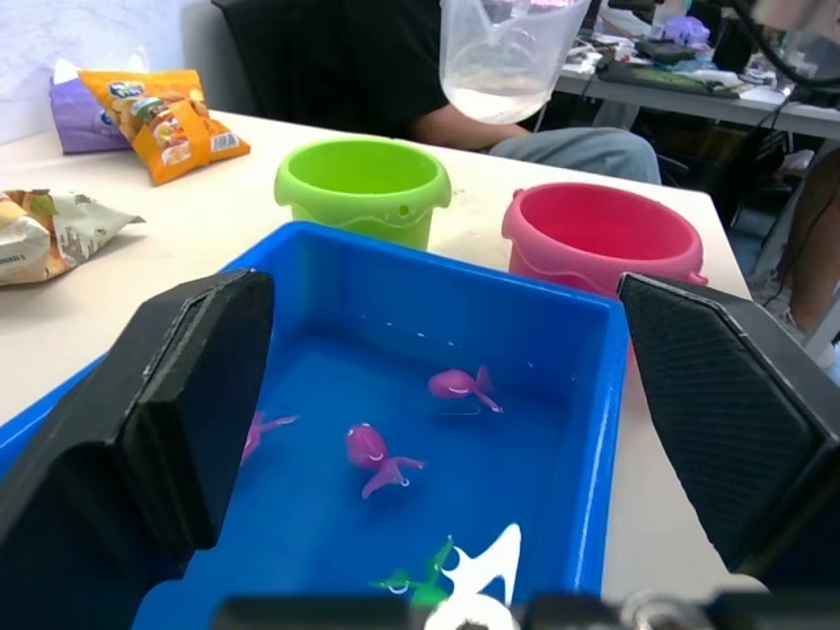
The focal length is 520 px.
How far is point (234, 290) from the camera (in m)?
0.077
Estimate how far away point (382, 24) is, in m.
0.843
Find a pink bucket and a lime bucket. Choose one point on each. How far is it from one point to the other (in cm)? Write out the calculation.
Pink bucket: pixel (565, 252), depth ≈ 28.8 cm
Lime bucket: pixel (381, 206), depth ≈ 31.9 cm
Difference across the image ≈ 11.0 cm
Depth difference = 31.9 - 28.8 = 3.1 cm
Straight-line distance = √(difference across the image² + depth difference²) = √(11.0² + 3.1²) = 11.4 cm
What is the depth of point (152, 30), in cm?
76.6
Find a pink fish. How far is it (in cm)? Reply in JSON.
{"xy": [365, 445], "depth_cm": 24.3}
